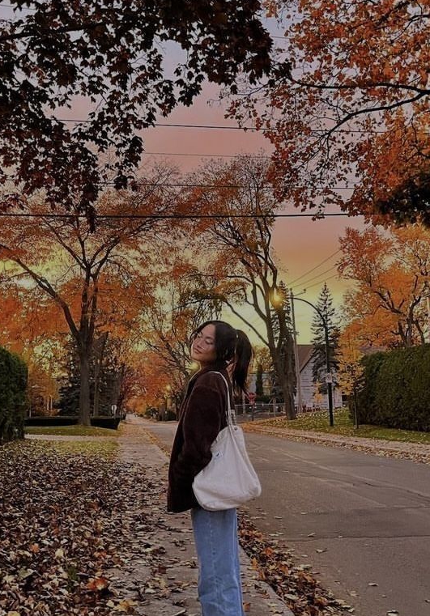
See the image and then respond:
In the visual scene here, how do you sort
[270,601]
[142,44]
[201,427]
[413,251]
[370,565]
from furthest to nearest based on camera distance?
[413,251], [142,44], [370,565], [270,601], [201,427]

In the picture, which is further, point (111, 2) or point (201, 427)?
point (111, 2)

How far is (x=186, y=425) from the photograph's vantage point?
3483mm

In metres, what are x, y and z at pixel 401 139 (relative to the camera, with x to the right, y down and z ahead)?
(4.04, -3.65, 15.09)

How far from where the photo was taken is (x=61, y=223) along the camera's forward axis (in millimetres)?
28374

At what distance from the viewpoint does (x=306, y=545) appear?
24.5 feet

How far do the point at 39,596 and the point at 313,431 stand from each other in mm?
27447

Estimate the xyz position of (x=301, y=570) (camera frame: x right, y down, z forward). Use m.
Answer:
(0.82, 2.49, 6.45)

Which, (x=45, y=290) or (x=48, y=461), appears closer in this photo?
(x=48, y=461)

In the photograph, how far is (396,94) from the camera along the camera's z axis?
1458 centimetres

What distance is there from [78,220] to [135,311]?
5953 mm

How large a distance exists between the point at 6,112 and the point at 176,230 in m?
20.3

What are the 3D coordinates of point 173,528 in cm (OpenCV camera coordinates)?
(-49, 262, 811)

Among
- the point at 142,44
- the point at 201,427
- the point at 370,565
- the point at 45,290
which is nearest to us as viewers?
the point at 201,427

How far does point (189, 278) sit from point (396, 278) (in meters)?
12.6

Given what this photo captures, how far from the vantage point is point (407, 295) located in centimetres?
4159

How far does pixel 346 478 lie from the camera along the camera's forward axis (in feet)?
42.6

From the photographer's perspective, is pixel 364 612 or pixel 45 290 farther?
pixel 45 290

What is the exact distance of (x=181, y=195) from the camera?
91.8 ft

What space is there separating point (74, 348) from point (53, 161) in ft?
132

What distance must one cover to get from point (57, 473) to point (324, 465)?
6.04 m

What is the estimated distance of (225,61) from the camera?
8.00m

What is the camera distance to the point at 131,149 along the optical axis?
32.0 feet
